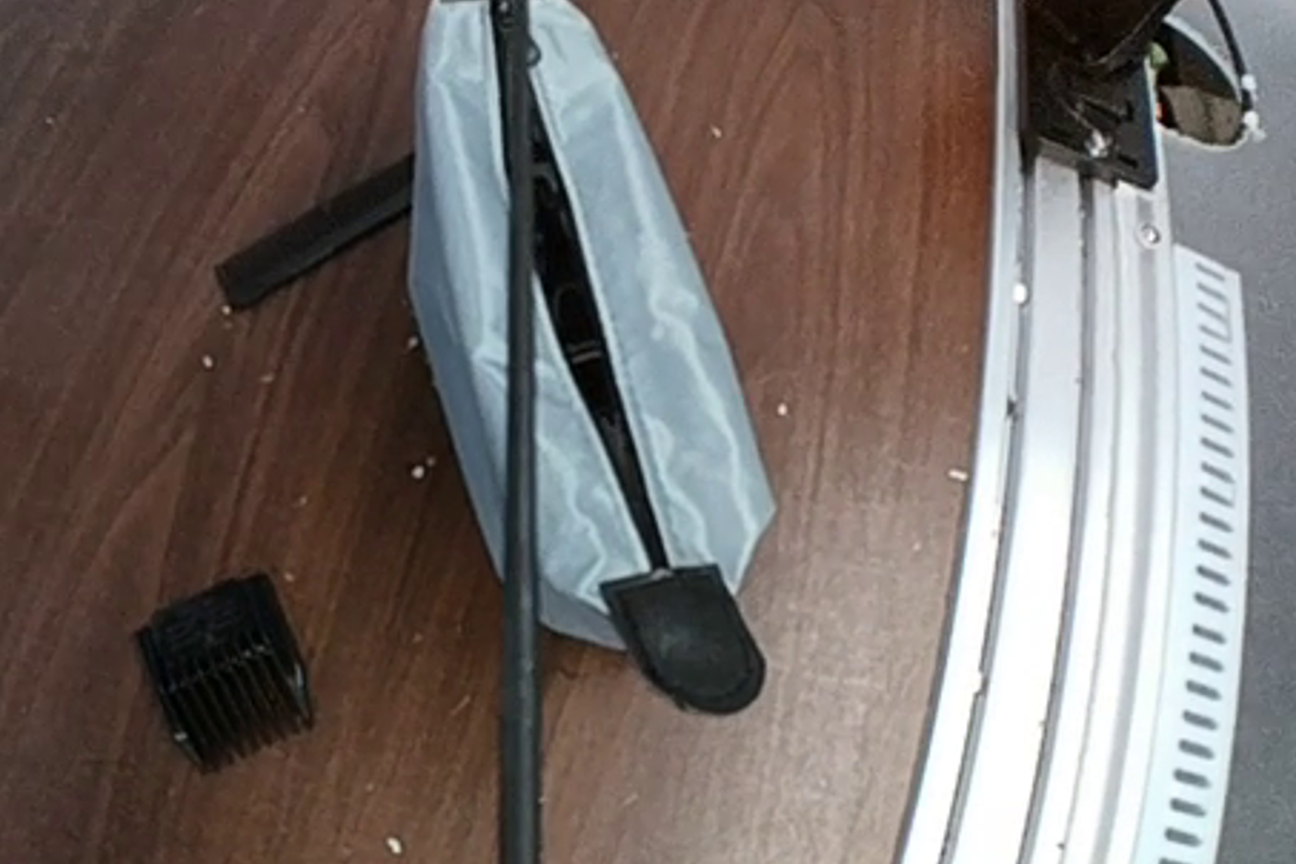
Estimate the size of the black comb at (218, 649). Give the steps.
True span ~ 5.2 cm
Edges: (197, 596), (258, 747)
Span in pixels = sqrt((258 - 197)**2 + (747 - 596)**2) = 163 px
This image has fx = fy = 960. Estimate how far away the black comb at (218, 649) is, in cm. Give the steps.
Distance = focal length * true span / span in pixels = 960 * 5.2 / 163 = 30.6 cm
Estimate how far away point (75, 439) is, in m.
0.33
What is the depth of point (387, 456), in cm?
32.2
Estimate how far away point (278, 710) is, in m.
0.29
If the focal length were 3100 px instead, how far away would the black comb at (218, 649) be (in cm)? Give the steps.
Distance = focal length * true span / span in pixels = 3100 * 5.2 / 163 = 98.9 cm
